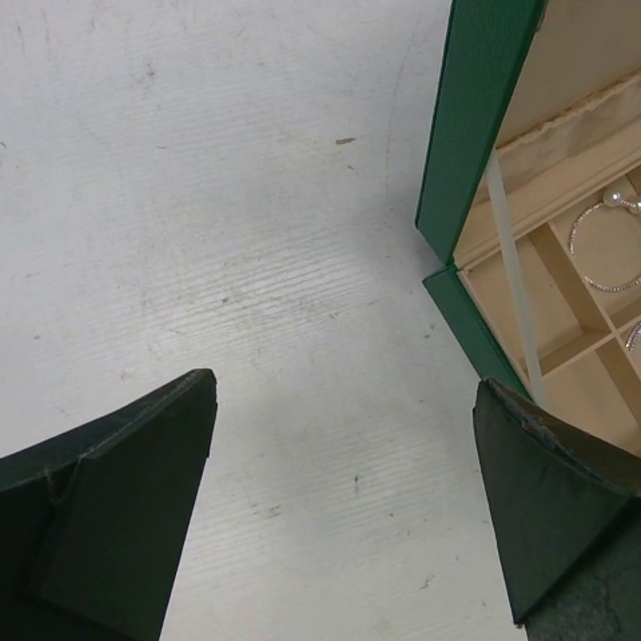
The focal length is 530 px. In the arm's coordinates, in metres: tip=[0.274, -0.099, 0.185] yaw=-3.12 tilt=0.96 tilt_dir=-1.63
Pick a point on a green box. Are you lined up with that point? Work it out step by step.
Green box: pixel (470, 120)
Where the gripper would land if lowered straight down: (323, 374)
Offset right in the image ~ 0.041 m
Offset up in the image ~ 0.084 m
Image right, in the arm's axes = (cos(yaw), sin(yaw)) = (cos(-3.12), sin(-3.12)) = (-1.000, -0.022)
Image up, in the arm's axes = (-sin(yaw), cos(yaw)) = (0.022, -1.000)
Move = offset right * image right + offset up * image up = 0.041 * (-1.000, -0.022) + 0.084 * (0.022, -1.000) = (-0.039, -0.085) m
Target = tip + move = (0.274, -0.099) + (-0.039, -0.085) = (0.235, -0.184) m
Distance to move = sqrt((-0.039)**2 + (-0.085)**2) = 0.094 m
Lined up (within 0.02 m)? 0.094 >= 0.02, so no
